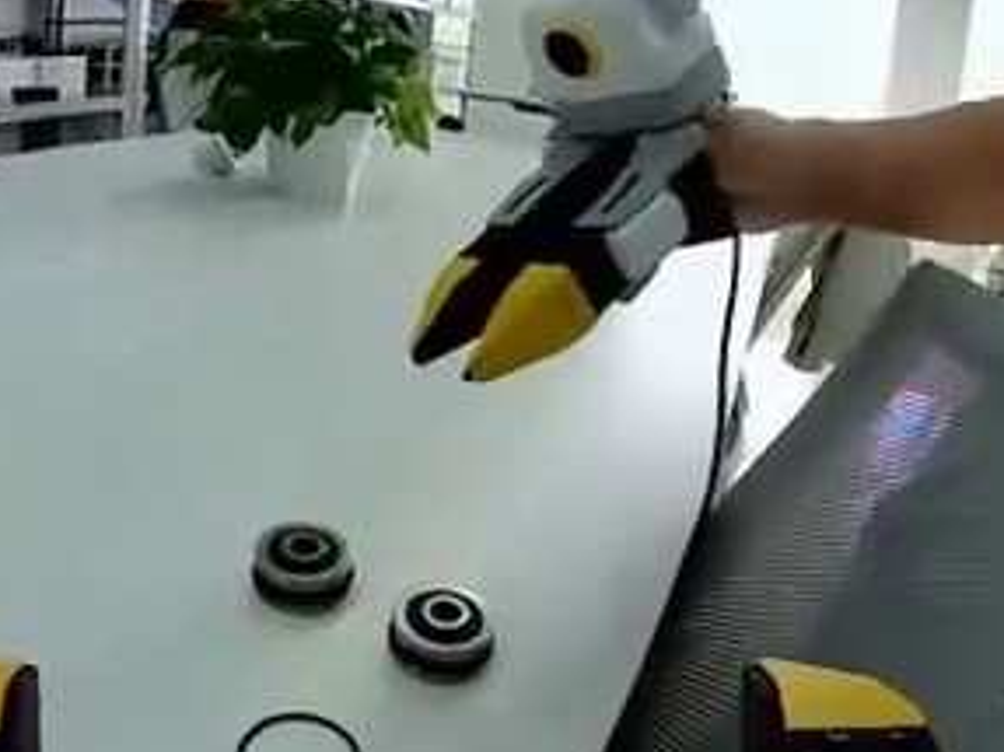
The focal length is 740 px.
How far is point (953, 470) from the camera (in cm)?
21.1
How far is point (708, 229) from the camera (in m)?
0.311
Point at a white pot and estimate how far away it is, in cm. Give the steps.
Location: (316, 169)
Opposite edges: (271, 160), (362, 160)
Size in the image = 362 − 271 = 91 px
True size ≈ 12.7 cm
Depth = focal length × true size ÷ size in the image = 740 × 12.7 ÷ 91 = 103.3 cm
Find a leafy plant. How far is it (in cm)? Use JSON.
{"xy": [285, 64], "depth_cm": 90.2}
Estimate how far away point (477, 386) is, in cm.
52.0
